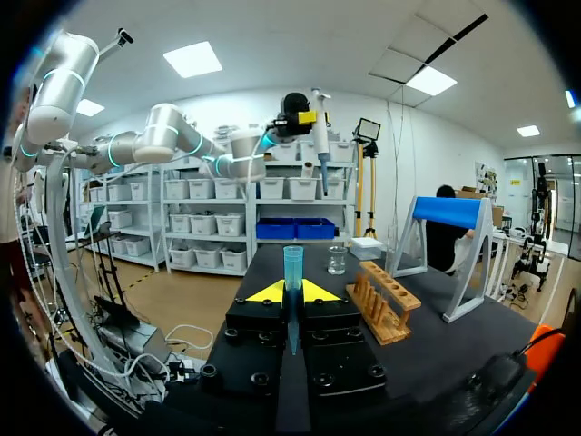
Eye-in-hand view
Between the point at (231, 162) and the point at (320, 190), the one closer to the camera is the point at (231, 162).
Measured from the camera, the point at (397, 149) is 2.56 m away.
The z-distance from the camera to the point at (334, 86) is 2.34 m.
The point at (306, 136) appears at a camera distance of 2.47 m.
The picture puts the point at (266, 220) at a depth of 2.47 m.
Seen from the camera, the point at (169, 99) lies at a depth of 2.26 m.
